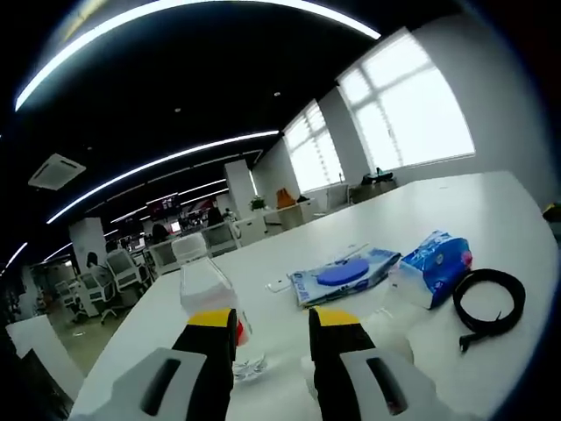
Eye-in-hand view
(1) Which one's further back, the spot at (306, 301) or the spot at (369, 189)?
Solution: the spot at (369, 189)
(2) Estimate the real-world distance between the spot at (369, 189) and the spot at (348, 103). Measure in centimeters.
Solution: 151.9cm
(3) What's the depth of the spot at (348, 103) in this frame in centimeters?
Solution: 240.2cm
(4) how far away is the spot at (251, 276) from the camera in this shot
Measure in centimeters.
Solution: 51.2cm
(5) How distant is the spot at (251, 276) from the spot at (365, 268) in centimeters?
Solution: 31.8cm
